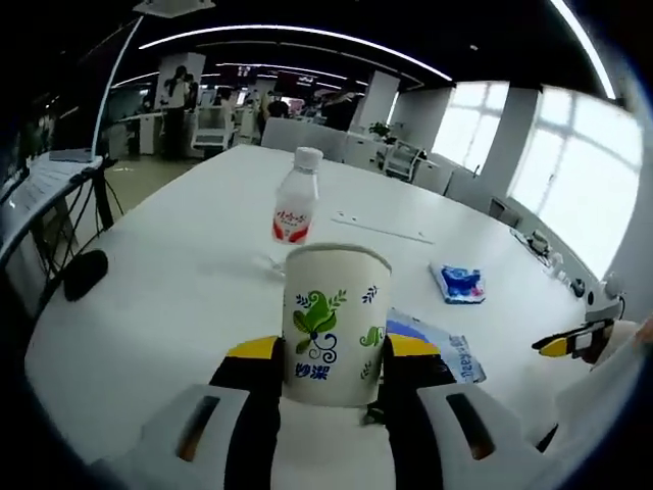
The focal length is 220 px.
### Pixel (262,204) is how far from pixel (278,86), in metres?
It's about 3.201 metres.

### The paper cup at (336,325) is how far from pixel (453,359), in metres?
It's about 0.207 metres.

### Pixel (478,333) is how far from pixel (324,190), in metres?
It's about 0.541 metres.

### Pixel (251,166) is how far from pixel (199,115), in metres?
It's about 2.189 metres.

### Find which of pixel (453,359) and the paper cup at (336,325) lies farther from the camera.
Pixel (453,359) is further away.

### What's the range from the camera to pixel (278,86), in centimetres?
Approximately 258.6 centimetres.

